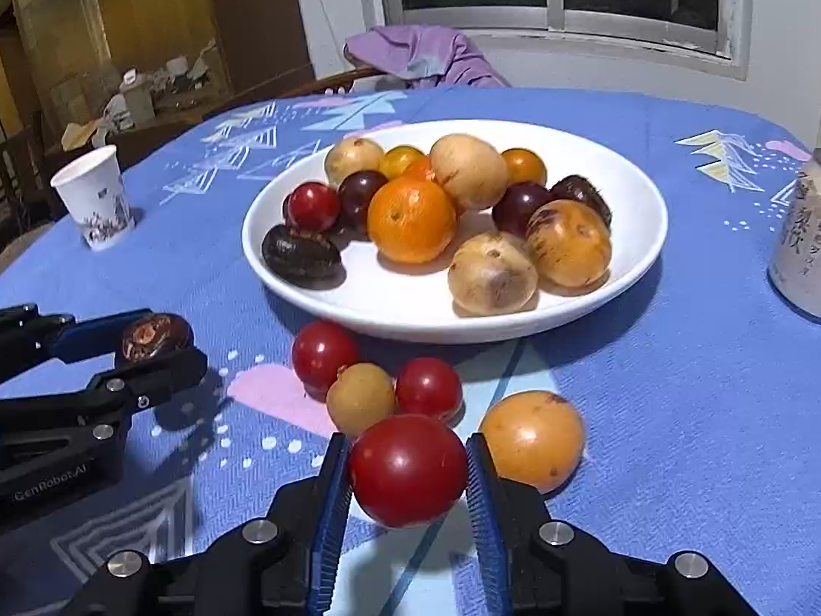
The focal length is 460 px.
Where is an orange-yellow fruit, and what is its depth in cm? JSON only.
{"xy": [532, 439], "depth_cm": 14.5}
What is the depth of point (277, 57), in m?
1.192
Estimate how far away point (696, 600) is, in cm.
5.4
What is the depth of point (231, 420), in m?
0.199
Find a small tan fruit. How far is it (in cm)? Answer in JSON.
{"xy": [360, 398], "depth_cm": 17.2}
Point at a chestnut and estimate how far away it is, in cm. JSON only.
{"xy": [152, 337], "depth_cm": 17.6}
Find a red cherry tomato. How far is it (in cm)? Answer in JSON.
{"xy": [408, 470], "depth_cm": 10.6}
